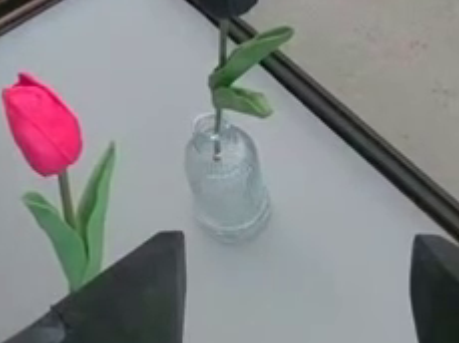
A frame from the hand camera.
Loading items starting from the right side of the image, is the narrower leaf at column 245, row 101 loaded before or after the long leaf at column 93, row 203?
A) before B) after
A
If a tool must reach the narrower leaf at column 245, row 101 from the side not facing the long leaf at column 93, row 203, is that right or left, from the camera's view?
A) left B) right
B
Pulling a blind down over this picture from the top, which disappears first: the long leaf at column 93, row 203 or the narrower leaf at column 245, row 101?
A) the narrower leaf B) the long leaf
A
